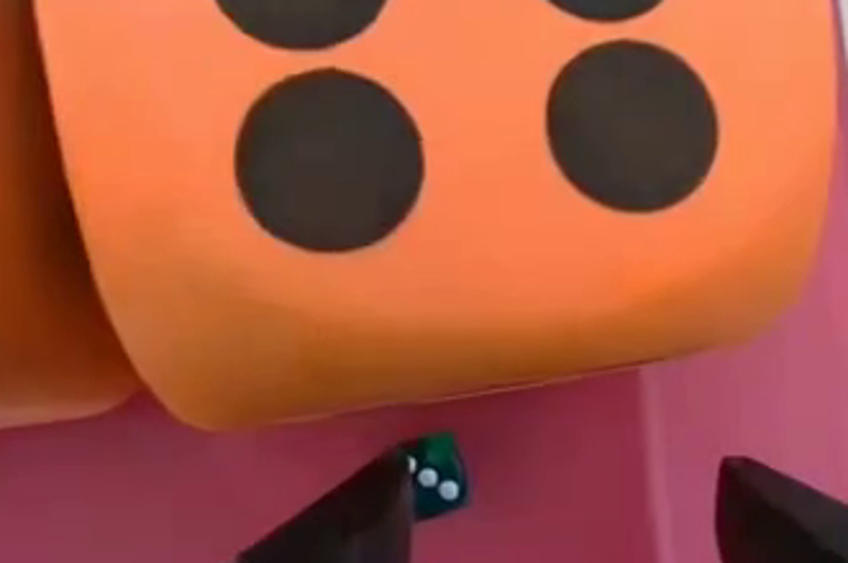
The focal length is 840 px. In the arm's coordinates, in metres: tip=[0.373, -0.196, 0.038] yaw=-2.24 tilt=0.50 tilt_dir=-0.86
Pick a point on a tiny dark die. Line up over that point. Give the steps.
Tiny dark die: at (436, 484)
Spot straight below the gripper: (527, 484)
Error right in the picture ~ -0.016 m
Error up in the picture ~ 0.000 m
Picture right, in the arm's axes = (cos(yaw), sin(yaw)) = (cos(-2.24), sin(-2.24)) = (-0.620, -0.784)
Picture up, in the arm's axes = (-sin(yaw), cos(yaw)) = (0.784, -0.620)
Move = error right * picture right + error up * picture up = -0.016 * (-0.620, -0.784) + 0.000 * (0.784, -0.620) = (0.010, 0.013) m
Goal = tip + move = (0.373, -0.196) + (0.010, 0.013) = (0.383, -0.183) m
Length of the move = sqrt(0.010**2 + 0.013**2) = 0.016 m
Lined up already (within 0.02 m)? 0.016 < 0.02, so yes
